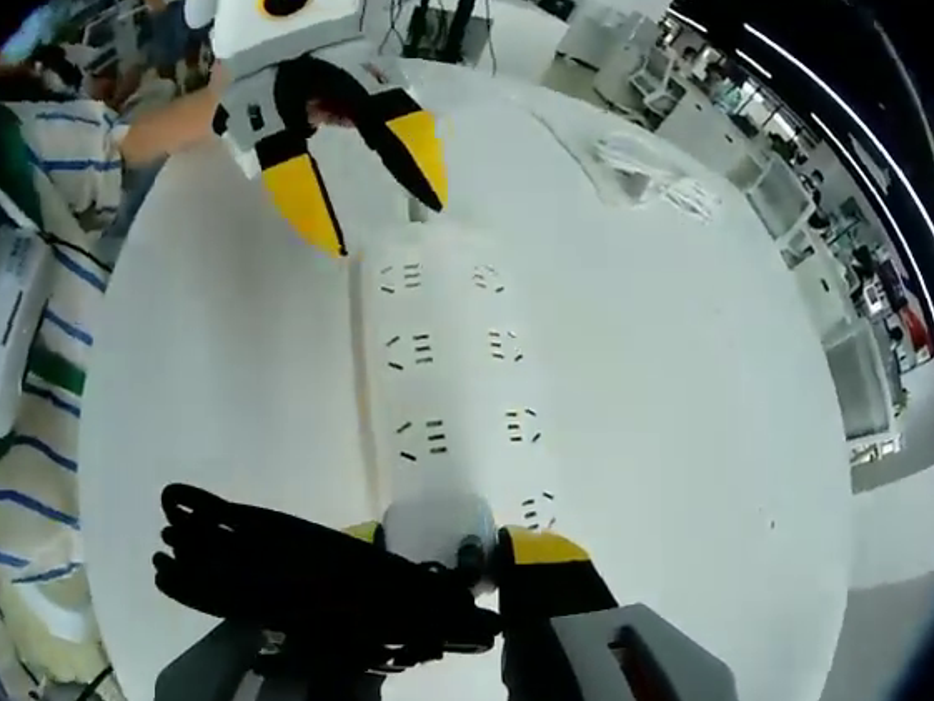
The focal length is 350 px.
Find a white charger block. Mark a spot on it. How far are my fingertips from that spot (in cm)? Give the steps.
Where the fingertips would meet: pixel (475, 519), depth ≈ 12.8 cm
White charger block: pixel (460, 440), depth ≈ 17.9 cm
Forward = object depth - fingertip depth = 17.9 - 12.8 = 5.1 cm
Right of the fingertips ≈ -0.4 cm
Down from the fingertips ≈ -2.2 cm
Distance = sqrt(forward^2 + right^2 + down^2) = sqrt(5.1^2 + (-0.4)^2 + (-2.2)^2) = 5.6 cm
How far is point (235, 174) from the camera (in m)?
0.229
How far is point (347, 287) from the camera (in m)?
0.224
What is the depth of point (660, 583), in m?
0.202
